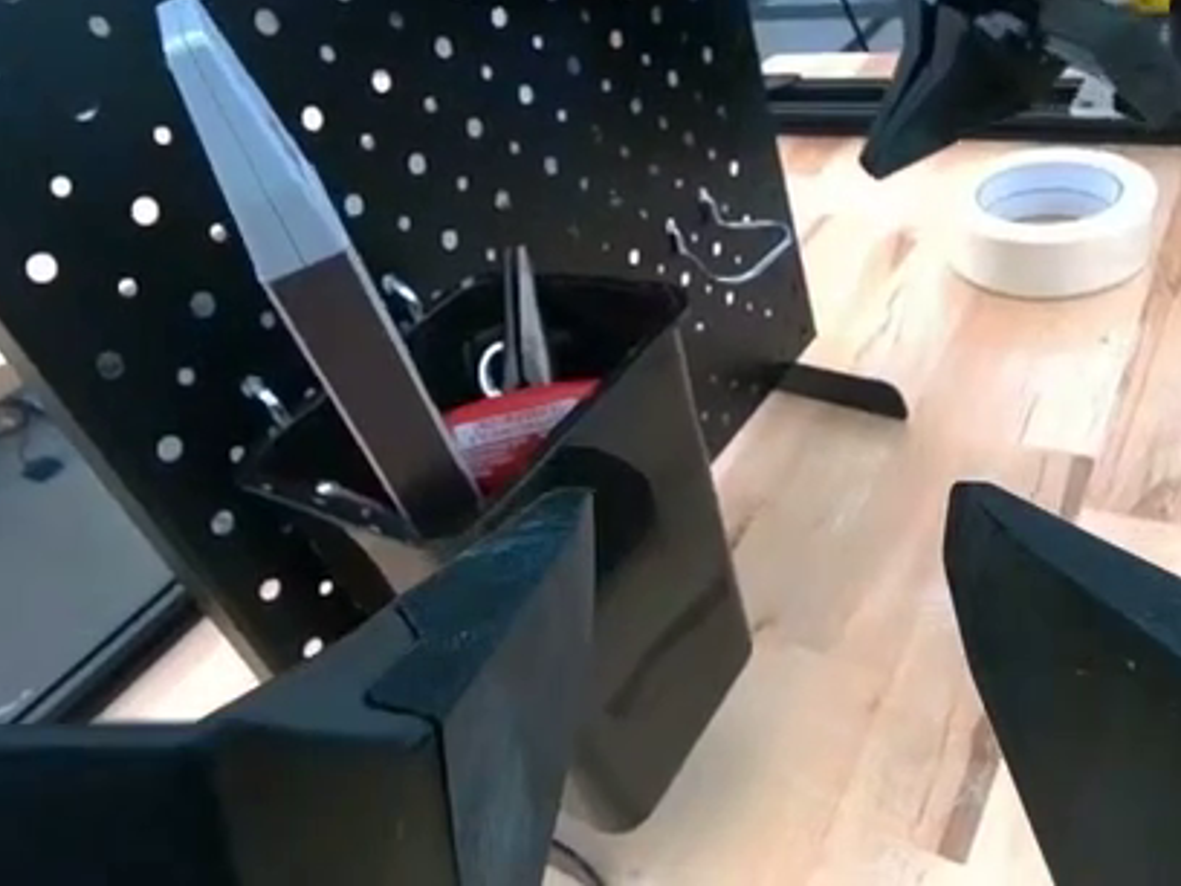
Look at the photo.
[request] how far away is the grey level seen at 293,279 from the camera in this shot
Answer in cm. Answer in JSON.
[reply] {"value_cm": 15.9}
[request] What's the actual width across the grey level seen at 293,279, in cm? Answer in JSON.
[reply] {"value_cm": 1.6}
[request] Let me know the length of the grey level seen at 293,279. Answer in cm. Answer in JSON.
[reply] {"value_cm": 11.1}
